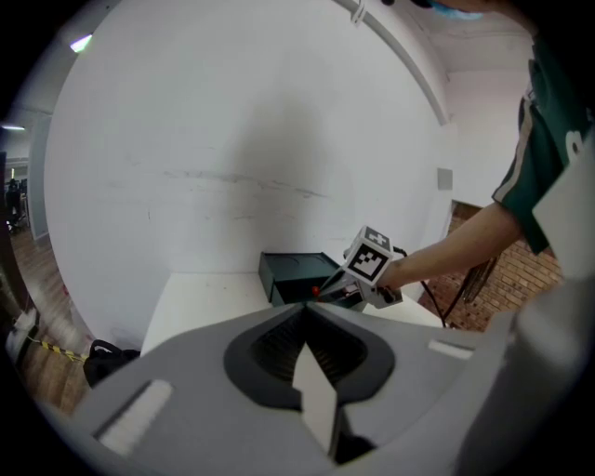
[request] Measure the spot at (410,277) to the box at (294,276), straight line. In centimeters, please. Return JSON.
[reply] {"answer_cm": 26.5}
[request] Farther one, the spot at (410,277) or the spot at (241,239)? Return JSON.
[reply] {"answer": "spot at (241,239)"}
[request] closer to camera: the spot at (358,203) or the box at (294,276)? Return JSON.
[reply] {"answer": "box at (294,276)"}
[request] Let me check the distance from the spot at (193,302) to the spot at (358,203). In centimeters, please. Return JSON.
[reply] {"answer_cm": 63.7}
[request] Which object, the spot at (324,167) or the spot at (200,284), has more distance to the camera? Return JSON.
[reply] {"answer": "spot at (324,167)"}
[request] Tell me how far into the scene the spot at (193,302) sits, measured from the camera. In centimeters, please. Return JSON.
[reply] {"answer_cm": 26.6}
